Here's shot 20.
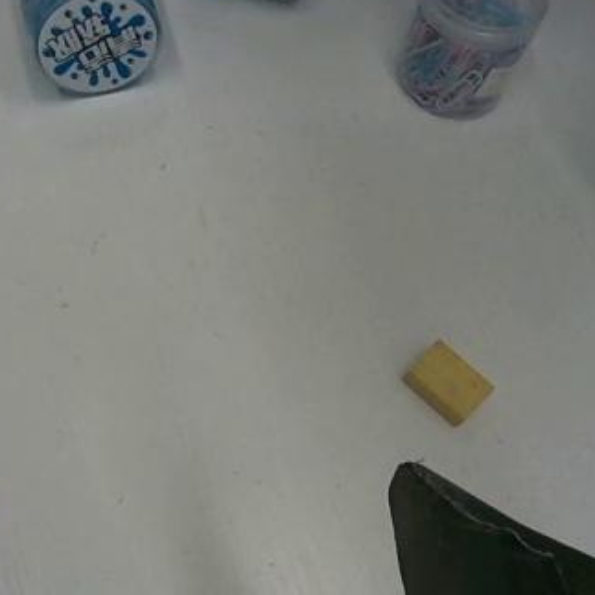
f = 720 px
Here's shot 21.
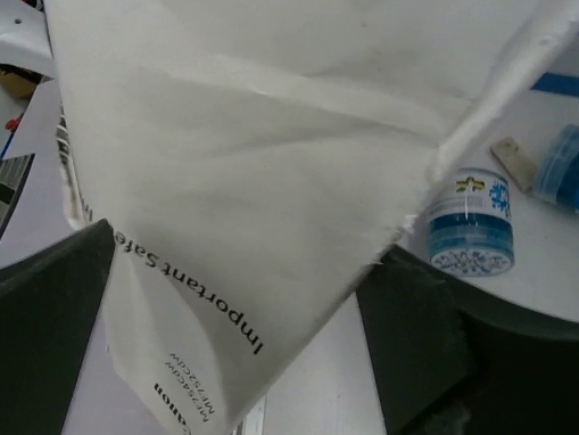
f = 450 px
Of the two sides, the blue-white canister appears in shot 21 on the right.
